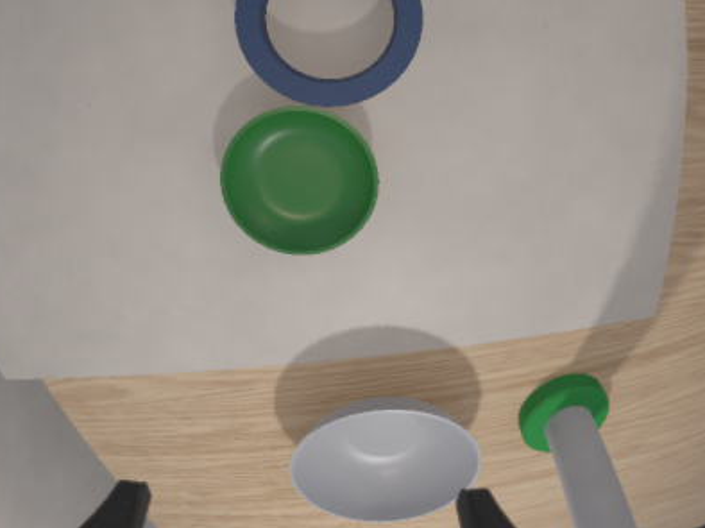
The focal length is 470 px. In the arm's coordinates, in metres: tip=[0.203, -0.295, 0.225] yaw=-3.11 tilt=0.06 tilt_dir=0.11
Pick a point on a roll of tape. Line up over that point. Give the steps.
Roll of tape: pixel (256, 17)
Spot straight below the gripper: (333, 183)
Error right in the image: about -0.044 m
Error up in the image: about 0.106 m
Image right, in the arm's axes = (cos(yaw), sin(yaw)) = (cos(-3.11), sin(-3.11)) = (-1.000, -0.032)
Image up, in the arm's axes = (-sin(yaw), cos(yaw)) = (0.032, -1.000)
Move = error right * image right + error up * image up = -0.044 * (-1.000, -0.032) + 0.106 * (0.032, -1.000) = (0.047, -0.105) m
New position = tip + move = (0.203, -0.295) + (0.047, -0.105) = (0.250, -0.400) m
Length of the move = sqrt(0.047^2 + (-0.105)^2) = 0.115 m
Lined up before moving (within 0.02 m)? 0.115 >= 0.02, so no
